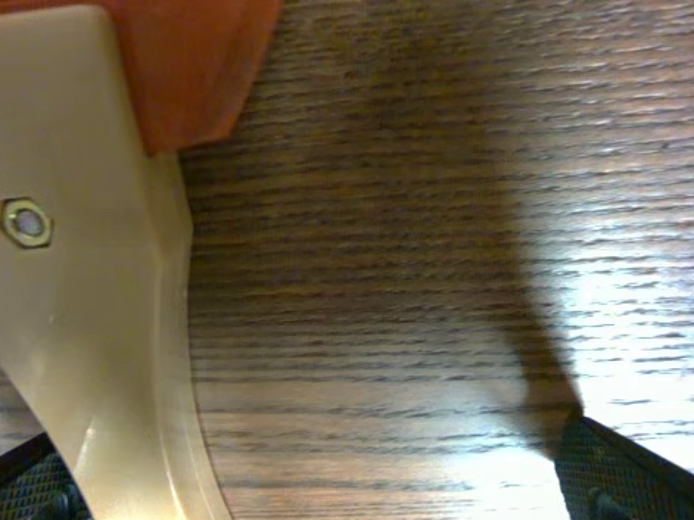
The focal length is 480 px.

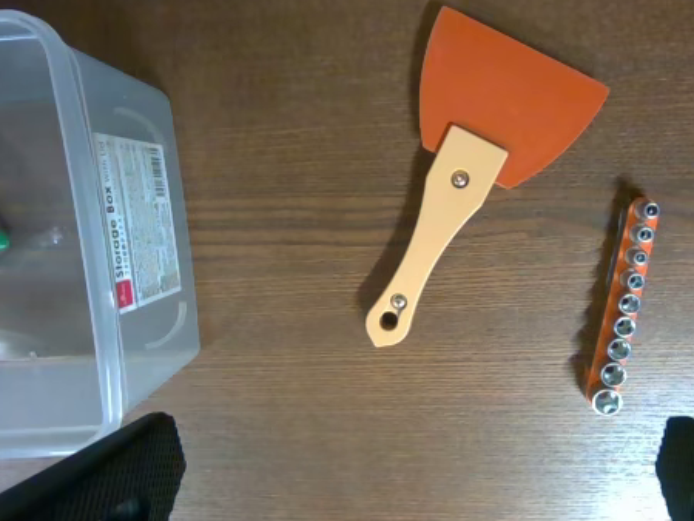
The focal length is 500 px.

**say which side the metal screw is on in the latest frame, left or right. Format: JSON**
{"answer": "right"}

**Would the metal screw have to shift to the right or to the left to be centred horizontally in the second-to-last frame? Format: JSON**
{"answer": "right"}

